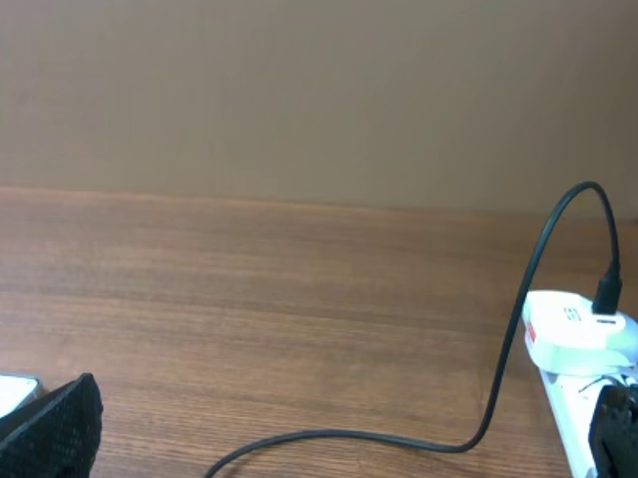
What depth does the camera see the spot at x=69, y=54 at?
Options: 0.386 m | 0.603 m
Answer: 0.603 m
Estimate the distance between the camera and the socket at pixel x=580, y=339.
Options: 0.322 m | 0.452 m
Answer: 0.322 m
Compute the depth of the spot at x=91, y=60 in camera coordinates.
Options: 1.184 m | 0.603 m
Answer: 0.603 m
